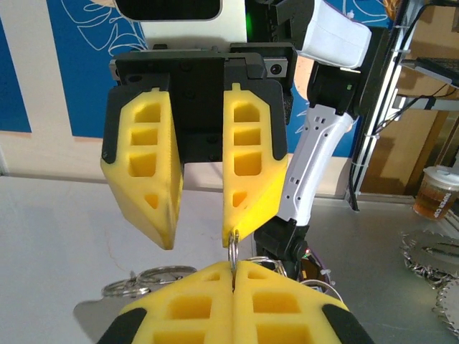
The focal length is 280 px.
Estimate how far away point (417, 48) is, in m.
0.80
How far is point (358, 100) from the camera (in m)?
0.40
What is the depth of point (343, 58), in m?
0.36
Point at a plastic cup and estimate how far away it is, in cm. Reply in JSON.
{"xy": [439, 191], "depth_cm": 72.0}
